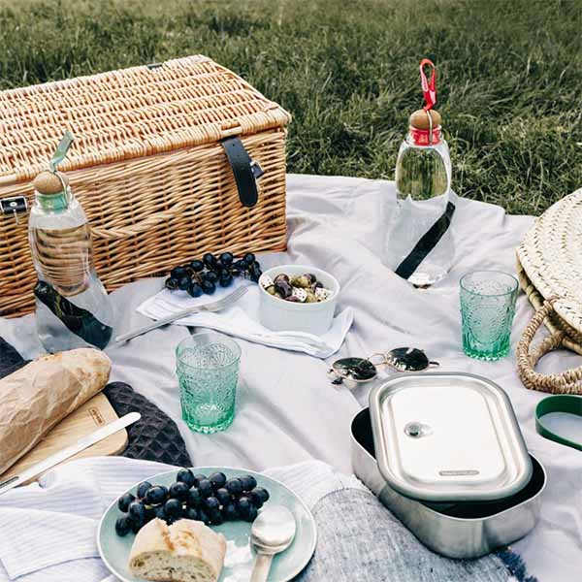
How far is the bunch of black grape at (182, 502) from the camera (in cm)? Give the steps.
Edge pixels: (118, 508), (267, 490)
True size ≈ 21.3 cm
Size in pixels = √((267 - 118)² + (508 - 490)²) = 150 px
Focal length ≈ 910 px
Depth = focal length × true size / size in pixels = 910 × 21.3 / 150 = 129.2 cm
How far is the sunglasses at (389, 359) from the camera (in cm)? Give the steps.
Edge pixels: (330, 381), (437, 361)
True size ≈ 20.3 cm
Size in pixels = √((437 - 330)² + (381 - 361)²) = 109 px
Depth = focal length × true size / size in pixels = 910 × 20.3 / 109 = 169.5 cm
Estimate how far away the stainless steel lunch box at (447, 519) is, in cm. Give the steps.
Edge pixels: (352, 467), (537, 519)
True size ≈ 27.1 cm
Size in pixels = √((537 - 352)² + (519 - 467)²) = 192 px
Depth = focal length × true size / size in pixels = 910 × 27.1 / 192 = 128.4 cm
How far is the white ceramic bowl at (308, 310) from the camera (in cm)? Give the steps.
Edge pixels: (258, 301), (337, 301)
True size ≈ 15.8 cm
Size in pixels = 337 - 258 = 79 px
Depth = focal length × true size / size in pixels = 910 × 15.8 / 79 = 182.0 cm
